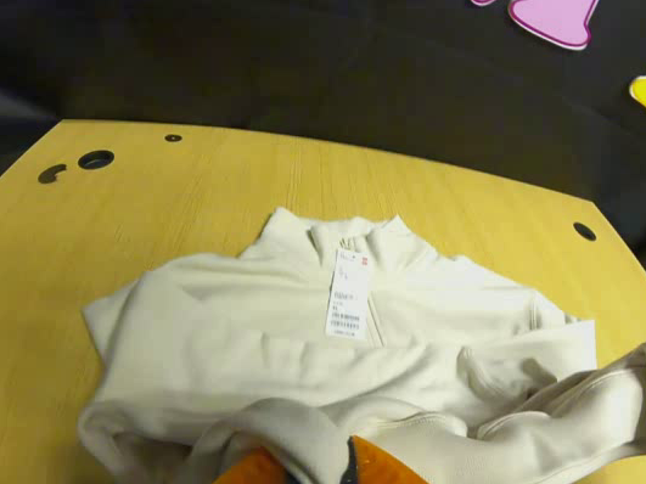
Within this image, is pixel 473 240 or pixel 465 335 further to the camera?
pixel 473 240

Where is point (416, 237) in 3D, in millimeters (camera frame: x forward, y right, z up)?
(461, 113, 7)

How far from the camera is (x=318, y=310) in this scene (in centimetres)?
36.5

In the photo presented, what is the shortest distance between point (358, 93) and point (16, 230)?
19.70 inches

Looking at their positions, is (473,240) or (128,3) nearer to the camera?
(128,3)

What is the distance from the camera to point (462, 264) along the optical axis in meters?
0.439

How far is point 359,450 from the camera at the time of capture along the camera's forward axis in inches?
4.47

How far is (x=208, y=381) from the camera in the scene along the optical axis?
28.1 centimetres

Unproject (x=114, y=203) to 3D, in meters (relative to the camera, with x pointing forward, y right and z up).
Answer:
(0.439, -0.261, 0.059)

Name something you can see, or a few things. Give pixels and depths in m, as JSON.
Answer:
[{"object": "garment", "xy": [329, 358], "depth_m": 0.323}]

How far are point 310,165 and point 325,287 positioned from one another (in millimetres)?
257

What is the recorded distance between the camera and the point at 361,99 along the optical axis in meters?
0.520

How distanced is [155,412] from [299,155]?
46.2 cm

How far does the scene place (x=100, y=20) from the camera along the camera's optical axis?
1.184ft

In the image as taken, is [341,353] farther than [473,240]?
No

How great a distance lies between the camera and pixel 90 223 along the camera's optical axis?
0.409 metres

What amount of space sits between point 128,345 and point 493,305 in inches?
14.31

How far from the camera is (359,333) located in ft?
1.151
